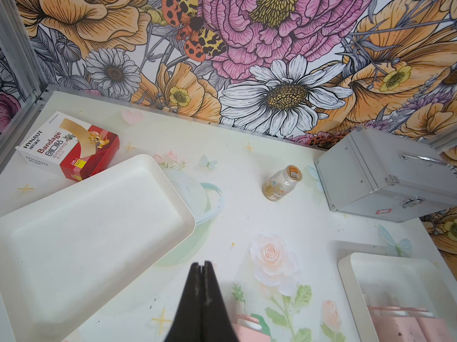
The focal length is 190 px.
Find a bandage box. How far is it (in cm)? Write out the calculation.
Position in the image: (70, 147)
Endpoints: (57, 173), (78, 119)
Apparent span = sqrt((78 - 57)^2 + (173 - 119)^2) = 58 px
Real span ≈ 11.0 cm
Depth = focal length * real span / apparent span = 190 * 11.0 / 58 = 36.0 cm
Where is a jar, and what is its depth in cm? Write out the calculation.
Position in the image: (282, 182)
Endpoints: (266, 197), (298, 169)
Apparent span = sqrt((298 - 266)^2 + (197 - 169)^2) = 43 px
Real span ≈ 10.1 cm
Depth = focal length * real span / apparent span = 190 * 10.1 / 43 = 44.6 cm
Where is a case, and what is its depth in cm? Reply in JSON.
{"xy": [387, 177], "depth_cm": 40.8}
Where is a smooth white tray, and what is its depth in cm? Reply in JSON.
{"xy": [377, 276], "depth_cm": 46.0}
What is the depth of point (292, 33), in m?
0.403
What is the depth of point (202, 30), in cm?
40.6
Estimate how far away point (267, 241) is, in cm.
42.9
